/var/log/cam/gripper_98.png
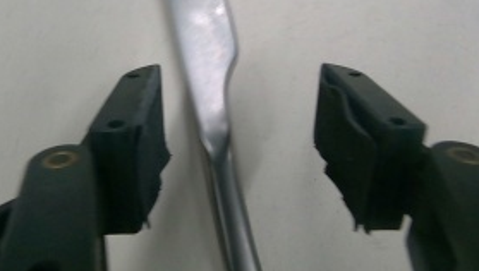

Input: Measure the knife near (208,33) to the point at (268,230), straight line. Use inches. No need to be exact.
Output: About 3 inches.
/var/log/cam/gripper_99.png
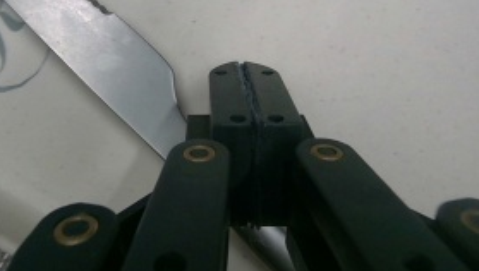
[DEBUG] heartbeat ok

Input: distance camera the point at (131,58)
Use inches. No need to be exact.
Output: About 4 inches.
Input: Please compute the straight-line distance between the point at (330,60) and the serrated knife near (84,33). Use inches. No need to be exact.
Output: About 3 inches.
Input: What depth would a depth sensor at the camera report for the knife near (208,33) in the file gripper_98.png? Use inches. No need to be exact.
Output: About 5 inches.
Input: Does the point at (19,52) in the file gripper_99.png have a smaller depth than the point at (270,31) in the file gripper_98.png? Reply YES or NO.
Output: YES.
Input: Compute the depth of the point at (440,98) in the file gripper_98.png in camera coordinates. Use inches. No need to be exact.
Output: About 6 inches.
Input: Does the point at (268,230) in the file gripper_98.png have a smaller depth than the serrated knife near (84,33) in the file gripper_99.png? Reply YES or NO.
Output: NO.
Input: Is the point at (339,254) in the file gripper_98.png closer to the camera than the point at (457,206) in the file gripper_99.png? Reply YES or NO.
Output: NO.
